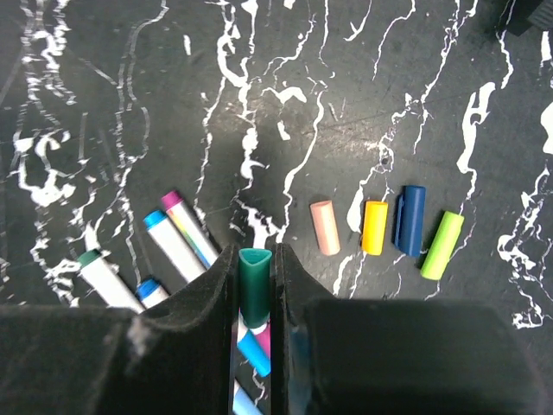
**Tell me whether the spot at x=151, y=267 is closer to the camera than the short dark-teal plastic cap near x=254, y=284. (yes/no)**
no

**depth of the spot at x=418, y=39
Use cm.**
18.6 centimetres

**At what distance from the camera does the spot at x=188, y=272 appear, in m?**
0.198 metres

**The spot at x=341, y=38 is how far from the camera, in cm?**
18.4 centimetres

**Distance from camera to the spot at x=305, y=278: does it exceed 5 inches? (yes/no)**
no

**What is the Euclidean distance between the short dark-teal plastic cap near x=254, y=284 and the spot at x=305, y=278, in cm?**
2.8 centimetres

